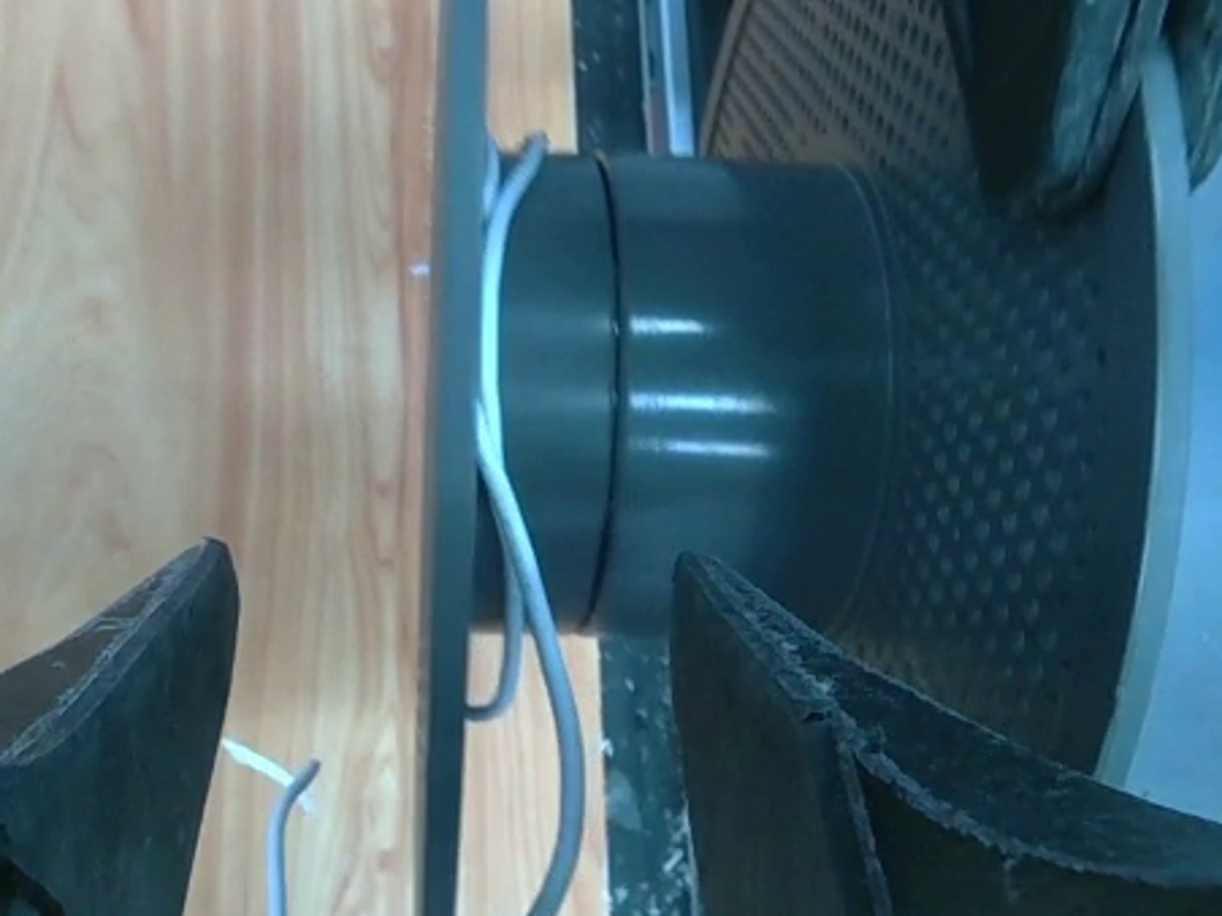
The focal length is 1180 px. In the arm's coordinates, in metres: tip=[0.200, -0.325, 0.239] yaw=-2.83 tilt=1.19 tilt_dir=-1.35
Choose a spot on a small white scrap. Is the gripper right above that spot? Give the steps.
Small white scrap: pixel (266, 765)
Spot straight below the gripper: (282, 694)
Error right in the picture: about -0.004 m
Error up in the picture: about -0.021 m
Picture right, in the arm's axes = (cos(yaw), sin(yaw)) = (cos(-2.83), sin(-2.83)) = (-0.952, -0.307)
Picture up, in the arm's axes = (-sin(yaw), cos(yaw)) = (0.307, -0.952)
Move = error right * picture right + error up * picture up = -0.004 * (-0.952, -0.307) + (-0.021) * (0.307, -0.952) = (-0.003, 0.021) m
Goal = tip + move = (0.200, -0.325) + (-0.003, 0.021) = (0.197, -0.304) m
Distance to move = sqrt((-0.003)^2 + 0.021^2) = 0.021 m
Lined up (within 0.02 m)? 0.021 >= 0.02, so no
